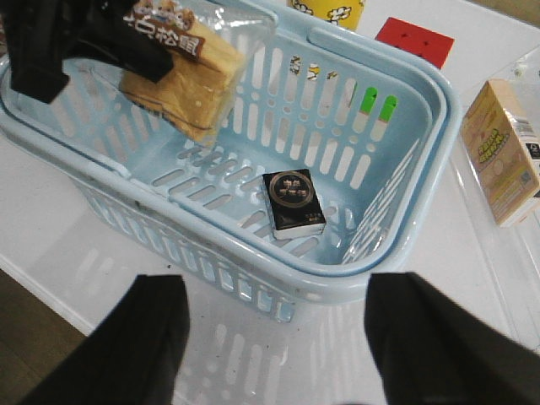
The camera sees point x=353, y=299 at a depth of 235 mm.
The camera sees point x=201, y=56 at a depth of 285 mm.
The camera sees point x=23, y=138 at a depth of 271 mm.
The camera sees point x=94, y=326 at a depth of 385 mm.
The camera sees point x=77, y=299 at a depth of 398 mm.
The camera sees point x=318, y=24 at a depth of 358 mm.
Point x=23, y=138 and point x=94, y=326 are 195 mm apart.
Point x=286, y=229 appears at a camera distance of 419 mm.
